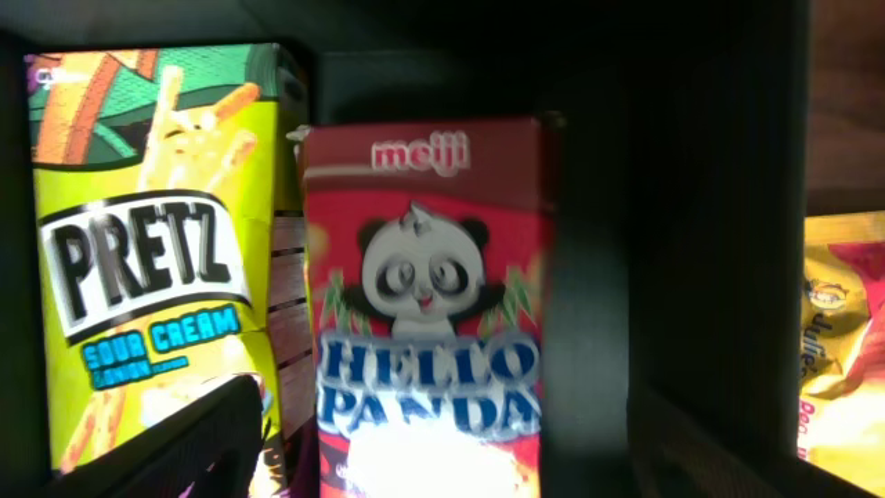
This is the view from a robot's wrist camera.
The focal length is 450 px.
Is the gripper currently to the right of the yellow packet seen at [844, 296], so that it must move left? no
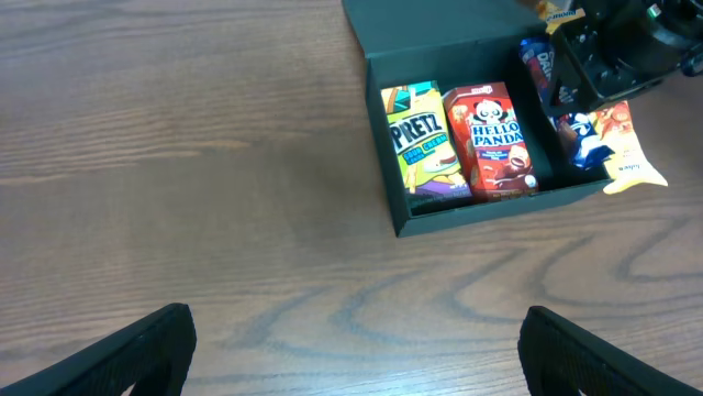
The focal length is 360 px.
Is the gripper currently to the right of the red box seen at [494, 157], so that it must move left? no
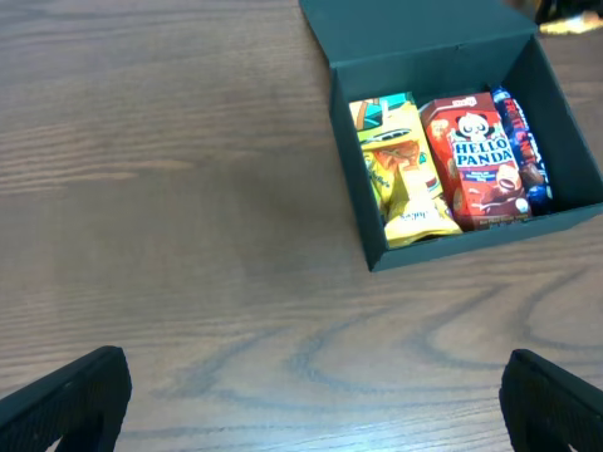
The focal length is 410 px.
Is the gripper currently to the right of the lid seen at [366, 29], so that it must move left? no
